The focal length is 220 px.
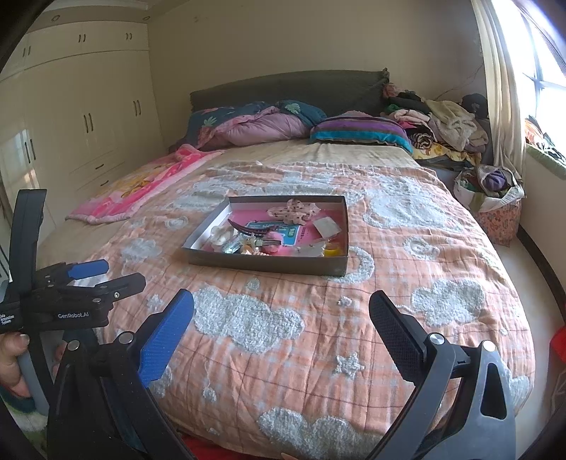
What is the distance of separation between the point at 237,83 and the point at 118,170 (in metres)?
1.71

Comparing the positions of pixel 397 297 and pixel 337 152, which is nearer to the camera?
pixel 397 297

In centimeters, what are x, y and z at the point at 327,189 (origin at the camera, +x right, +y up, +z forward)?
(13.4, 12.3, 61.2)

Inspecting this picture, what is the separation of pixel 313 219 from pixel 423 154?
1.39m

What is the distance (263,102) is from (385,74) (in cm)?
126.8

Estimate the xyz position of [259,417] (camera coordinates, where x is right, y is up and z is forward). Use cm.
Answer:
(-2.5, -21.1, 17.9)

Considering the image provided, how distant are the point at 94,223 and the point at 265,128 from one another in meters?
1.17

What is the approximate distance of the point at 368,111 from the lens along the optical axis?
170.6 cm

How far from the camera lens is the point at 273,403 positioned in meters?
0.19

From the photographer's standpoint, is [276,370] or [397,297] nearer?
[276,370]

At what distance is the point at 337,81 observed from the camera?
1.68 m

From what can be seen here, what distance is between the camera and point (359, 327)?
250 millimetres

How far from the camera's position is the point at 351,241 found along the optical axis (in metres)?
0.40

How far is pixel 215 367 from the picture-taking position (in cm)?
22.8

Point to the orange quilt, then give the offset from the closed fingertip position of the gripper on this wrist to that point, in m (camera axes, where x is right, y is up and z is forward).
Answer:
[407,269], offset (0.211, -0.026, 0.188)

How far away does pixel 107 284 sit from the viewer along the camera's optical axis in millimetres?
131

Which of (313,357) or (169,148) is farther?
(169,148)

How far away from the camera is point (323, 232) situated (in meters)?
0.42
